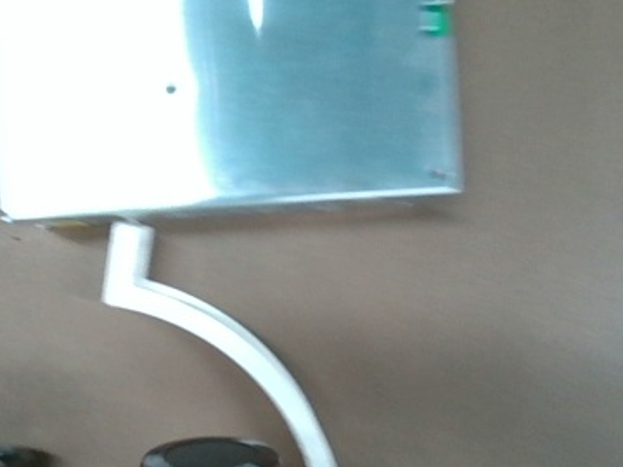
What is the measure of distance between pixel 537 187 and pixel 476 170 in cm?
2.2

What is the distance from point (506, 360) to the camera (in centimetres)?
23.5

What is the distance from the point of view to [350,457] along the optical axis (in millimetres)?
228

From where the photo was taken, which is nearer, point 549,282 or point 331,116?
point 331,116

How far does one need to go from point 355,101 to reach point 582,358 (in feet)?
0.402

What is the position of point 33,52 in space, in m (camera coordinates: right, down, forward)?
(-0.078, -0.051, 0.187)

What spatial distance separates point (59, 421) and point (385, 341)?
0.115 metres

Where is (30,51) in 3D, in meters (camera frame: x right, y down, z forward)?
(-0.079, -0.051, 0.187)

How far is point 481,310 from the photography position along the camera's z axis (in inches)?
9.25

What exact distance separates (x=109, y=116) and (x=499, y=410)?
16.1 centimetres

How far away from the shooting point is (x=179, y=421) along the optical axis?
223mm

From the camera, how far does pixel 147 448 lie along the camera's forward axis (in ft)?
0.728

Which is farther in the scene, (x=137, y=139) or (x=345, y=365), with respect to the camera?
(x=345, y=365)

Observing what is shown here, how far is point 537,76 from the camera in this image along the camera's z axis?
0.241 m

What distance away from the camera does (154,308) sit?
0.657 feet

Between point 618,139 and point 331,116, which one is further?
point 618,139

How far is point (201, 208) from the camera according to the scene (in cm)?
19.2

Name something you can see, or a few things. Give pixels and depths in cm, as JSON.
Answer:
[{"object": "white curved strip", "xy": [244, 360], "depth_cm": 20.2}, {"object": "silver plate", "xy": [220, 37], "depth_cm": 19.2}]
